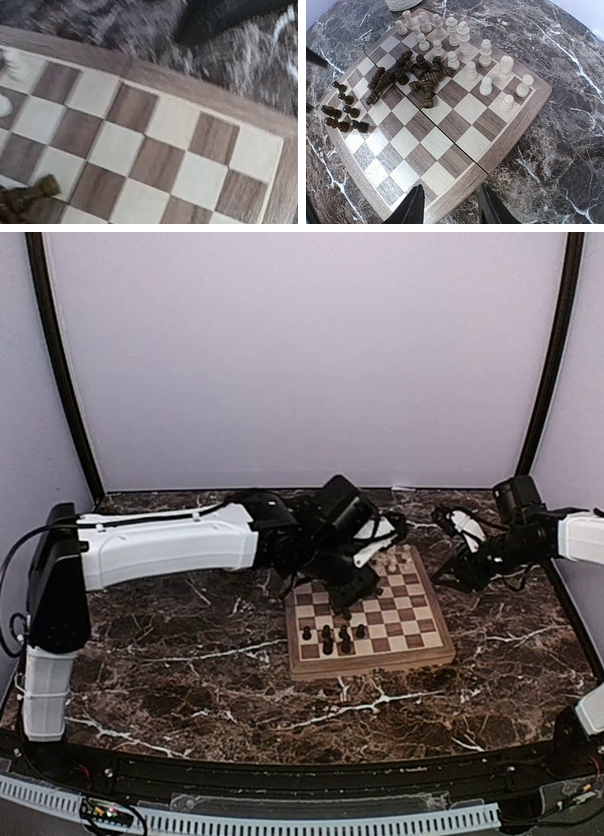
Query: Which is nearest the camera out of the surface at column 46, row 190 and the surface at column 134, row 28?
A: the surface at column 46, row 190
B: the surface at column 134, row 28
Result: A
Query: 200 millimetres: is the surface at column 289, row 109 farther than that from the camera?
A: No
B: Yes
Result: B
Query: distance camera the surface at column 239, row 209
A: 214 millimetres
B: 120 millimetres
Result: A
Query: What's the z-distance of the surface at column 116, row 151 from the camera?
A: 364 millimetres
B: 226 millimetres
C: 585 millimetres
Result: B
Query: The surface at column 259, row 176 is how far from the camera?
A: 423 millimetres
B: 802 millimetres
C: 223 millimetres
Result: C
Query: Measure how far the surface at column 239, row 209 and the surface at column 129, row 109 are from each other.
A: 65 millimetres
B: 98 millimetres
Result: B
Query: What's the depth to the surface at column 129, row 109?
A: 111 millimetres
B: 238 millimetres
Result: B
